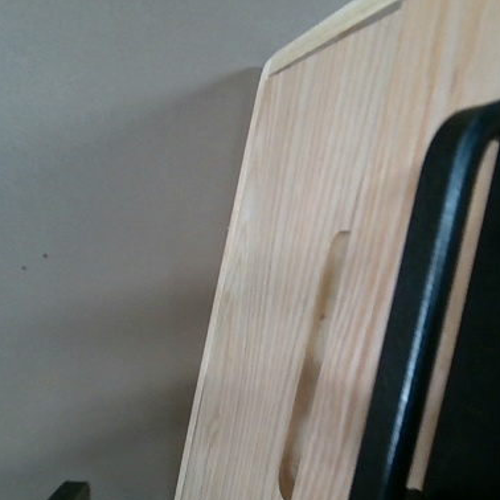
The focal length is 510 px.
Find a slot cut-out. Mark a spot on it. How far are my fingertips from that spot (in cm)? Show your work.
Where the fingertips would meet: pixel (236, 466), depth ~ 16.3 cm
Slot cut-out: pixel (311, 361), depth ~ 22.0 cm
Ahead = object depth - fingertip depth = 22.0 - 16.3 = 5.7 cm
Right of the fingertips ~ 2.8 cm
Down from the fingertips ~ -2.7 cm
Straight-line distance = sqrt(ahead**2 + right**2 + down**2) = sqrt(5.7**2 + 2.8**2 + (-2.7)**2) = 6.9 cm
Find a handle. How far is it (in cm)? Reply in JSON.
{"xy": [410, 361], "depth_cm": 10.4}
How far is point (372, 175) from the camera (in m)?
0.19
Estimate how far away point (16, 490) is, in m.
0.33
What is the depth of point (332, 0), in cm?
34.5
